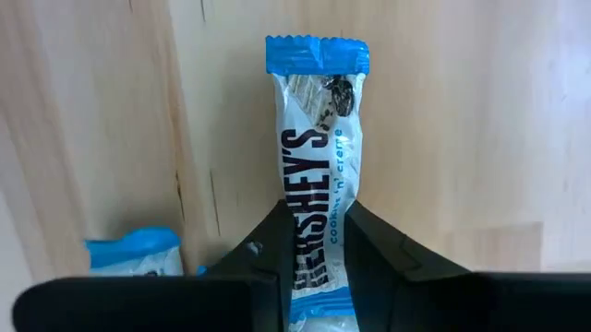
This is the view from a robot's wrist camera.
(1) Depth to the spot at (121, 87), please. No need to be exact.
Solution: 10 centimeters
(2) Depth to the blue-and-white candy bar near (317, 166), please. No need to be exact.
Solution: 9 centimeters
(3) Depth to the spot at (129, 26), please. No need to be exact.
Solution: 10 centimeters
(4) Depth to the spot at (160, 203), please. No need to be exact.
Solution: 11 centimeters
(5) Depth to the spot at (188, 94), please. No need to be exact.
Solution: 10 centimeters
(6) Depth to the spot at (307, 292), please. No need to be exact.
Solution: 9 centimeters
(7) Length of the straight line joining the spot at (307, 292) and the blue-and-white candy bar near (317, 166)? No need to be exact.
Solution: 4 centimeters
(8) Measure how far the spot at (432, 266) and the spot at (121, 87) are from each other. No need to be exact.
Solution: 11 centimeters
